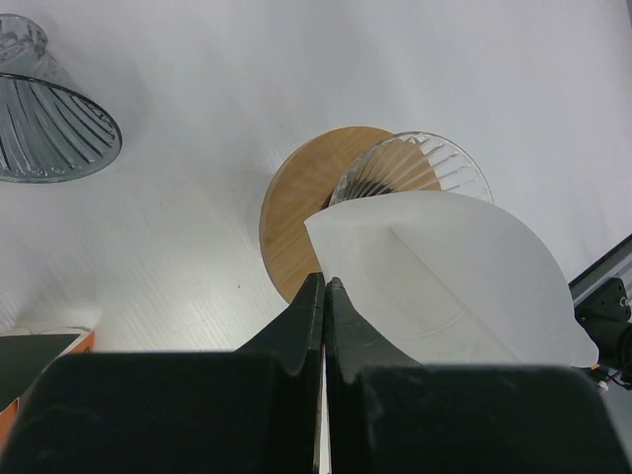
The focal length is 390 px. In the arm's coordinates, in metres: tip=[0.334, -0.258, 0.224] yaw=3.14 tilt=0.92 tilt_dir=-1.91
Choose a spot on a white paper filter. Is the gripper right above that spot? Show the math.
White paper filter: at (448, 276)
Going straight down, the gripper lands at: (279, 271)
Error right in the picture ≈ 0.070 m
Error up in the picture ≈ -0.001 m
Picture right, in the arm's axes = (cos(yaw), sin(yaw)) = (cos(3.14), sin(3.14)) = (-1.000, 0.002)
Picture up, in the arm's axes = (-sin(yaw), cos(yaw)) = (-0.002, -1.000)
Move = error right * picture right + error up * picture up = 0.070 * (-1.000, 0.002) + (-0.001) * (-0.002, -1.000) = (-0.070, 0.001) m
Target = tip + move = (0.334, -0.258) + (-0.070, 0.001) = (0.264, -0.257) m
Length of the move = sqrt((-0.070)^2 + 0.001^2) = 0.070 m
Lined up (within 0.02 m)? 0.070 >= 0.02, so no
